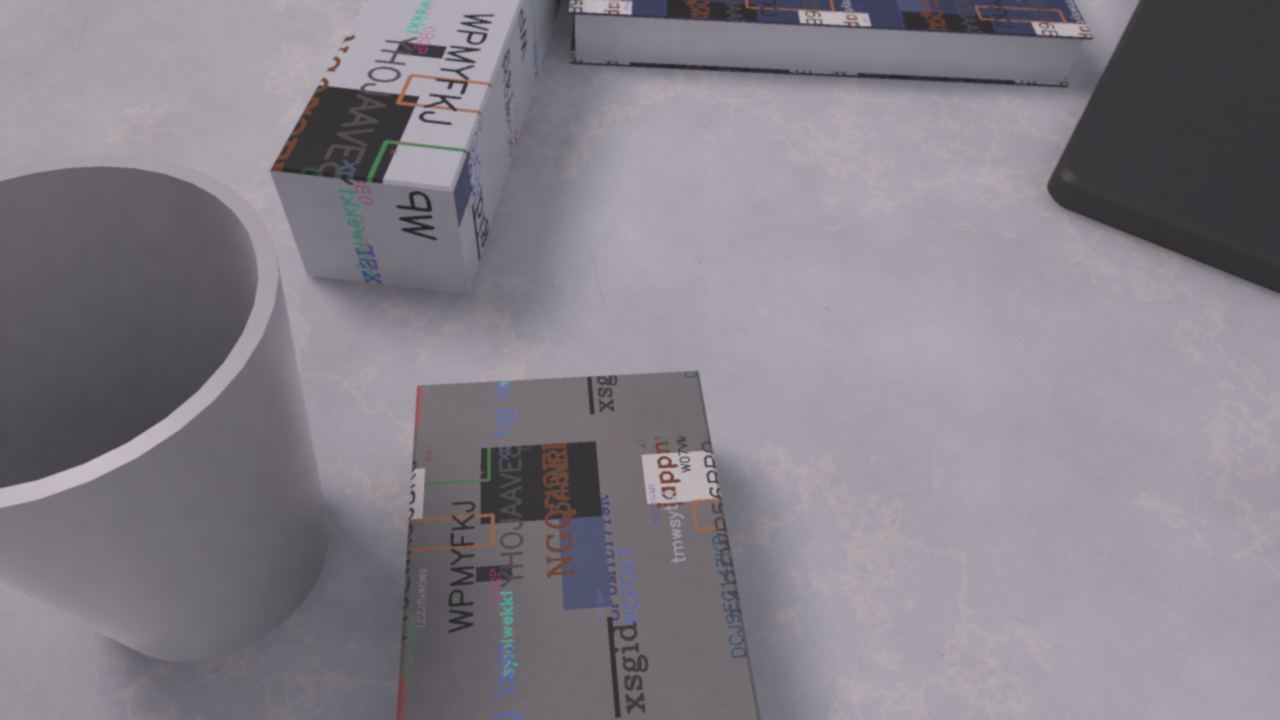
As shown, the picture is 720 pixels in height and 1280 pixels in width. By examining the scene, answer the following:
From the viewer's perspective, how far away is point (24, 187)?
0.497ft

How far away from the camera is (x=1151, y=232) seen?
0.272 metres

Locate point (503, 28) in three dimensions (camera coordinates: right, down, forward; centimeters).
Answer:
(-4.0, -9.7, 26.2)

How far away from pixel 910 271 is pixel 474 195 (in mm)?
128

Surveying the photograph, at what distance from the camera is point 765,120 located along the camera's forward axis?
30.5 cm

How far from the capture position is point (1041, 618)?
7.83 inches

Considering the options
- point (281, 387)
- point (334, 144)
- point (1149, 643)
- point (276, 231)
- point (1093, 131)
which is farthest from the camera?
point (1093, 131)

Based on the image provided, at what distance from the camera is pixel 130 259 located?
0.546ft

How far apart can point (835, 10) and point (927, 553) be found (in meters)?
0.197

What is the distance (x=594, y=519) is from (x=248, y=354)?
75 millimetres

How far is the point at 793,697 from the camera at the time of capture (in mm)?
185

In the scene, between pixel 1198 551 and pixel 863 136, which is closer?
pixel 1198 551

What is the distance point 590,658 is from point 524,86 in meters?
0.196

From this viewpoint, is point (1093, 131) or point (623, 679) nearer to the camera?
point (623, 679)

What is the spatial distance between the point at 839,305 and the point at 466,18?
139 mm

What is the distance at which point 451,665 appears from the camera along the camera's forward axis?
0.517 ft

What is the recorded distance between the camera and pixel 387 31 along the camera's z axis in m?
0.258

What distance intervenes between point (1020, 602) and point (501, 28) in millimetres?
207

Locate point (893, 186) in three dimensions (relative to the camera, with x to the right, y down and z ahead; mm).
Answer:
(82, -56, 287)

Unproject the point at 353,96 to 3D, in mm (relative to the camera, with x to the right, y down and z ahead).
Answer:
(-77, -71, 238)

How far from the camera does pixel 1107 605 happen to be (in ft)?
0.661

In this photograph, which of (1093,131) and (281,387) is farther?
(1093,131)

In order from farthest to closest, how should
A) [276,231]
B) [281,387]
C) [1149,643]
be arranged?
[276,231] > [1149,643] > [281,387]
